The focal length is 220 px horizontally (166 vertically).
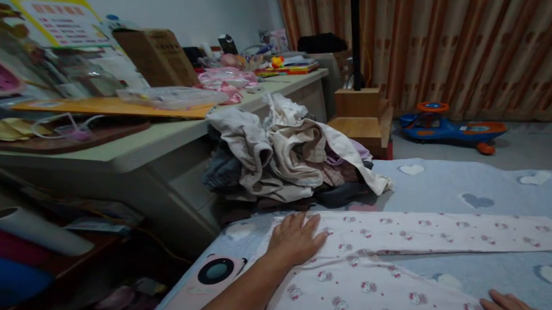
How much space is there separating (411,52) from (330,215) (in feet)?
5.922

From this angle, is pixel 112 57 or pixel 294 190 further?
pixel 112 57

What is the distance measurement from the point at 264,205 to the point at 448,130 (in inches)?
70.20

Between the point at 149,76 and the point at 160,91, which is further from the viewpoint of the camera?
the point at 149,76

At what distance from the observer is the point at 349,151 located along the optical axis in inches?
18.46

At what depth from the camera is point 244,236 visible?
485mm

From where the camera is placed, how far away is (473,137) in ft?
4.496

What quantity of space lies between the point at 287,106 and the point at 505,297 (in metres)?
0.625

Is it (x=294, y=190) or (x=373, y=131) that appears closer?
(x=294, y=190)

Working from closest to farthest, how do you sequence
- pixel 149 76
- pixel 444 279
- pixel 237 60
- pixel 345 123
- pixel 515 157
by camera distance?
pixel 444 279, pixel 149 76, pixel 345 123, pixel 237 60, pixel 515 157

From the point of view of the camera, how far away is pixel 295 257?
35.5 centimetres

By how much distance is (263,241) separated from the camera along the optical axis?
1.485 feet

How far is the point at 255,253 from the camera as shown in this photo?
1.400 ft

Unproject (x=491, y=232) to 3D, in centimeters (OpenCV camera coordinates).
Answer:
(41.9, 19.6, 30.5)

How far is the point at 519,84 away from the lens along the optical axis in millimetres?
1327

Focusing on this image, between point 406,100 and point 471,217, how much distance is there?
5.812ft

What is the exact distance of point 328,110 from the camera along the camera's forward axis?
1.400 meters

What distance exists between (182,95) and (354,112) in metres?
0.629

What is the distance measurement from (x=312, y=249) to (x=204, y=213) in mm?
315

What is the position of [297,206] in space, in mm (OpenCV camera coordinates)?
(48, 163, 516)

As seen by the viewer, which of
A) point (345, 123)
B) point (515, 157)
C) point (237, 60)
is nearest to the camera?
point (345, 123)

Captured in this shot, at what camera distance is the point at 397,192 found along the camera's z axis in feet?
1.632

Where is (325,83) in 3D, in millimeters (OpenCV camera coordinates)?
(290, -541, 1343)
